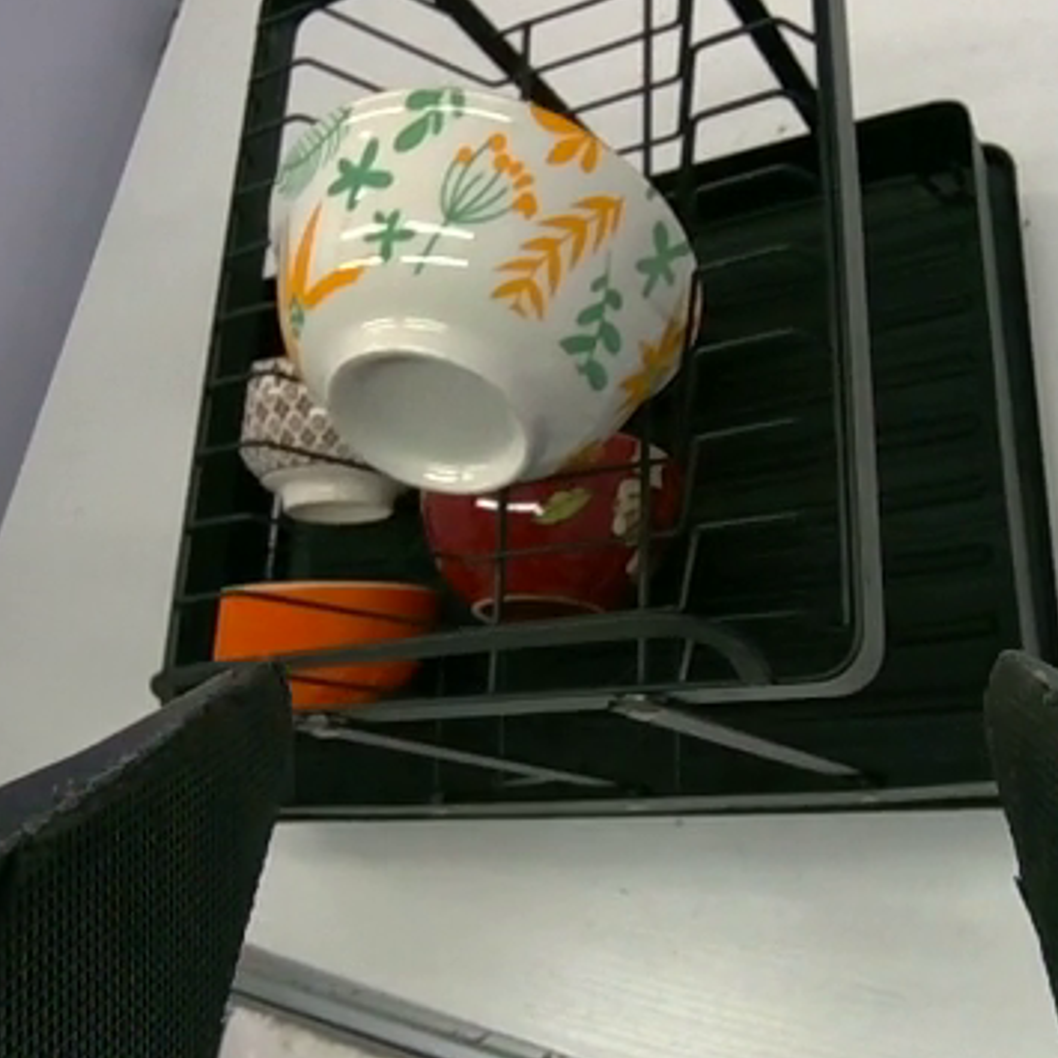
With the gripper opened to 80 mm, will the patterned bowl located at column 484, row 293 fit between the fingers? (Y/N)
N
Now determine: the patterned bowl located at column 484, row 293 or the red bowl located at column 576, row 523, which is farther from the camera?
the red bowl
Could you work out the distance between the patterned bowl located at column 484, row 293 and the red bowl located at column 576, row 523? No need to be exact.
205 mm
